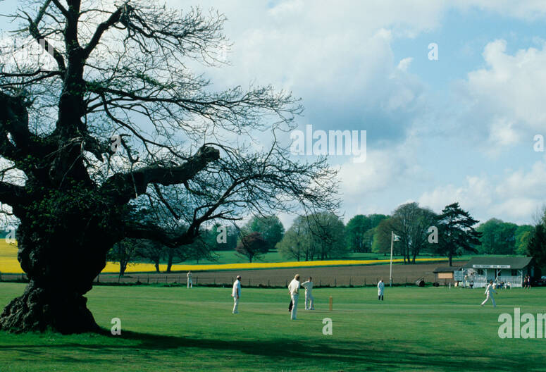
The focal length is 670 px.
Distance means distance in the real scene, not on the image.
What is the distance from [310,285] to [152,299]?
16.6 metres

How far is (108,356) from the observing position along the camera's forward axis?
64.0ft

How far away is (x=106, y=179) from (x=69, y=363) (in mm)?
5626

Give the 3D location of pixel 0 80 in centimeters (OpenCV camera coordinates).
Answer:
(-832, -323, 2119)

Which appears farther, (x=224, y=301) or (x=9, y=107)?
(x=224, y=301)

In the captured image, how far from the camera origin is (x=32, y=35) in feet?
73.6

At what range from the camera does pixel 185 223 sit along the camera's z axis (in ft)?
74.1

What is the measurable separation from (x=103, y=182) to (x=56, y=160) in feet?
4.82

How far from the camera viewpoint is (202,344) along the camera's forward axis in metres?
23.7

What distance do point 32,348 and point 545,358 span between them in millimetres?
16233

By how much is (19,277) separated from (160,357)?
66498mm

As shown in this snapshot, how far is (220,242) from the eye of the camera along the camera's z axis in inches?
944

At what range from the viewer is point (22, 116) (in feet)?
71.1

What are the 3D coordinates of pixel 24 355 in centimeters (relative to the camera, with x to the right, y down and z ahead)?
(-670, 459, 1878)

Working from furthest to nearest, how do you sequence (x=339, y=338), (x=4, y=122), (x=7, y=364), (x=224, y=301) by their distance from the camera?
(x=224, y=301) > (x=339, y=338) > (x=4, y=122) > (x=7, y=364)

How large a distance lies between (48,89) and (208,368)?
1018 cm

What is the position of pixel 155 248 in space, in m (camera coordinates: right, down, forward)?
(-4.23, 2.26, 24.69)

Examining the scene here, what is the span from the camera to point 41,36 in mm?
22080

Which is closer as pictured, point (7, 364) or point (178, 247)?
point (7, 364)

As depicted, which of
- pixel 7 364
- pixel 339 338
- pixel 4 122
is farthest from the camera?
pixel 339 338

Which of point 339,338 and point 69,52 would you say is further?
point 339,338

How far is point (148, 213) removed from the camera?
70.1 ft

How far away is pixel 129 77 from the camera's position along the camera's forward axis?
786 inches
